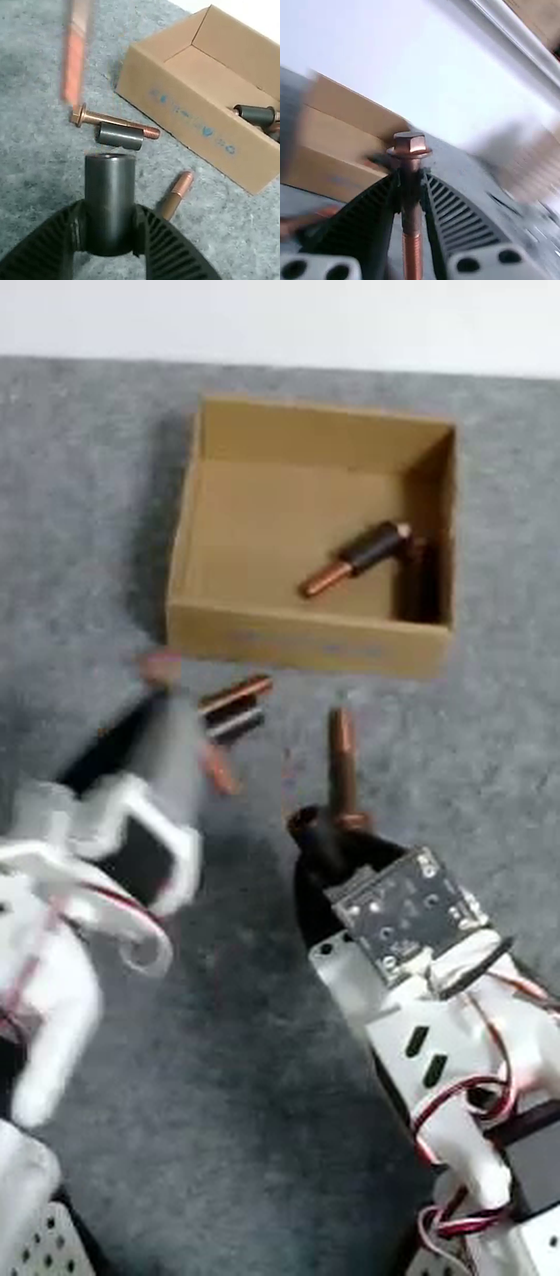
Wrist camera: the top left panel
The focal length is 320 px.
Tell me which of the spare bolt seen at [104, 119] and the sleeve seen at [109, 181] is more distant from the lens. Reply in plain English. Of the spare bolt seen at [104, 119] and the sleeve seen at [109, 181], the one with the larger depth is the spare bolt.
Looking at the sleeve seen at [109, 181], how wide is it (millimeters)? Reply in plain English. A grasp on the sleeve seen at [109, 181] requires a jaw opening of about 18 millimeters.
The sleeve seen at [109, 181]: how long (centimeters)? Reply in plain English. A ruler laid along the sleeve seen at [109, 181] would read about 3.7 centimeters.
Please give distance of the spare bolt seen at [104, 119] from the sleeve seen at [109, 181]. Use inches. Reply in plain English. The distance separating the spare bolt seen at [104, 119] and the sleeve seen at [109, 181] is roughly 5.9 inches.
